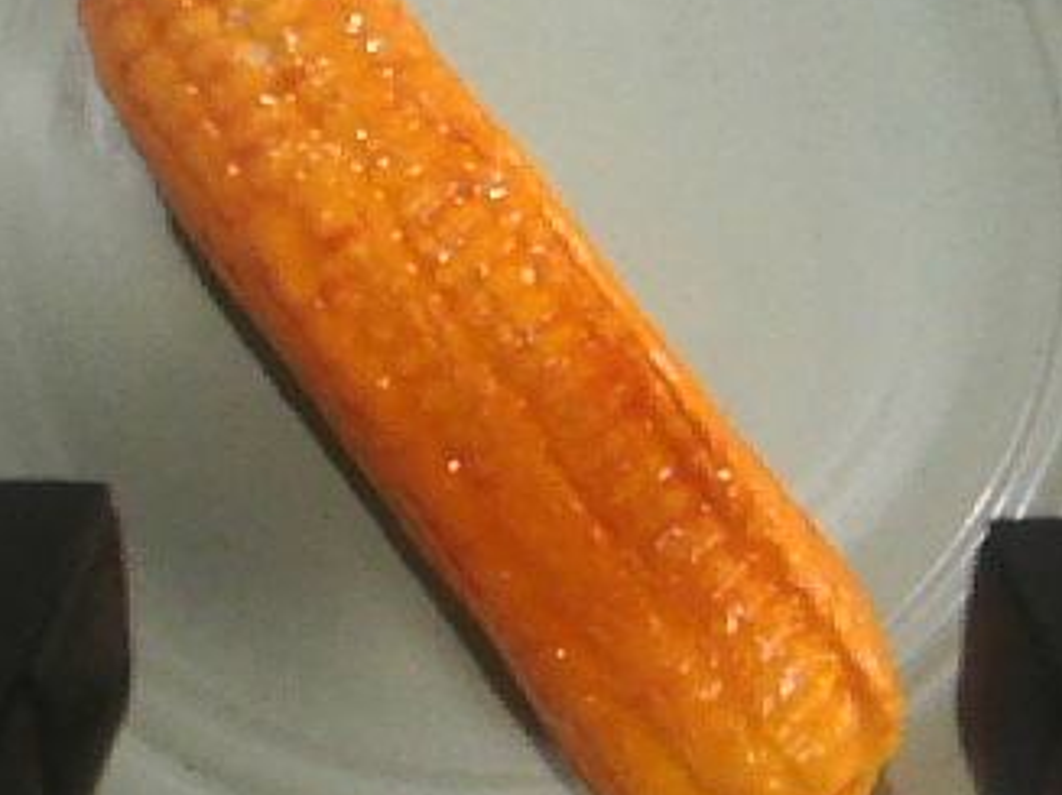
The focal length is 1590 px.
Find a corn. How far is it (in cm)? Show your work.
Pixel: (680, 621)
Edge pixels: (347, 449), (602, 259)
Apparent size = √((602 − 347)² + (449 − 259)²) = 318 px
Actual size ≈ 3.6 cm
Depth = focal length × actual size / apparent size = 1590 × 3.6 / 318 = 18.0 cm
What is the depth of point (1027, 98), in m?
0.23
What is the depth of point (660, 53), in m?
0.22
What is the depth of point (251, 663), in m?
0.20
